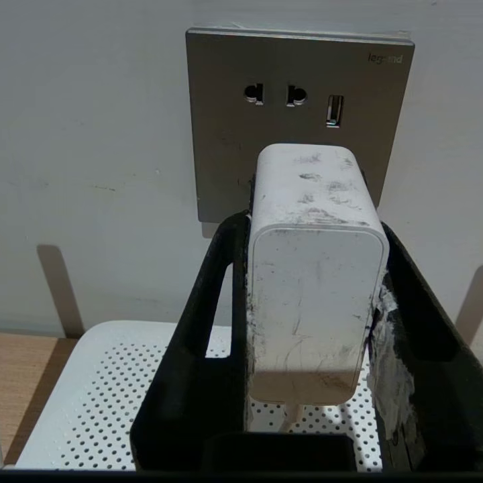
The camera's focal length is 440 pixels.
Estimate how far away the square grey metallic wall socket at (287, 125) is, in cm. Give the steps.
Actual size ≈ 8.3 cm
Endpoints: (191, 125), (397, 125)
Apparent size = 397 - 191 = 206 px
Depth = focal length × actual size / apparent size = 440 × 8.3 / 206 = 17.7 cm
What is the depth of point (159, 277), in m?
0.239
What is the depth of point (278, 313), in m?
0.100
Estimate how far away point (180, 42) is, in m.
0.169
